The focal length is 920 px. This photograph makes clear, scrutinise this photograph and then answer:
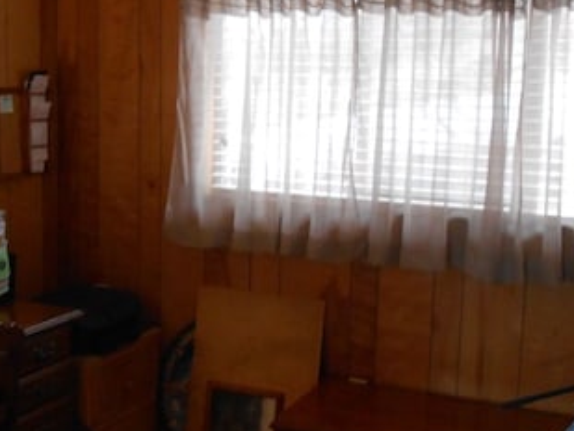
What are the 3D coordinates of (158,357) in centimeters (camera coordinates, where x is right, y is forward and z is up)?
(-51, 364, -57)

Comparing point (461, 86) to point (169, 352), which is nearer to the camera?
point (461, 86)

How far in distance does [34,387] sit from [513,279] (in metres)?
1.57

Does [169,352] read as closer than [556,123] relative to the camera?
No

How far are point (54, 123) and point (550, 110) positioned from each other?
193 centimetres

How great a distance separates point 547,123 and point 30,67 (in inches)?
76.2

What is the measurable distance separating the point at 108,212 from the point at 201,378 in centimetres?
78

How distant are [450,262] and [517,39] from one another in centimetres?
75

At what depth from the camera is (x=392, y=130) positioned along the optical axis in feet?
10.2

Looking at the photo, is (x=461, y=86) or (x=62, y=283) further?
(x=62, y=283)

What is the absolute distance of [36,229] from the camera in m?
3.68

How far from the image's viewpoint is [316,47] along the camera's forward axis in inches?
126

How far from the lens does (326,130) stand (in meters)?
3.22

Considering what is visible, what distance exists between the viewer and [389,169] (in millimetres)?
3148

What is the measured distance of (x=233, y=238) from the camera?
3410mm

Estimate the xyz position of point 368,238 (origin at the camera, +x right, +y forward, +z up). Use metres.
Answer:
(0.28, 3.20, -0.08)

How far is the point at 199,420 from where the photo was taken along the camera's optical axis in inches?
137

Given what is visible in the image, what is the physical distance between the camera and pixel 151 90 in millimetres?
3573

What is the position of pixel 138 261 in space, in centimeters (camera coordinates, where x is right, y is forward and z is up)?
(-60, 370, -18)

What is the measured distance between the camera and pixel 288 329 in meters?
3.42

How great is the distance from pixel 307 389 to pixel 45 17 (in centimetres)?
178
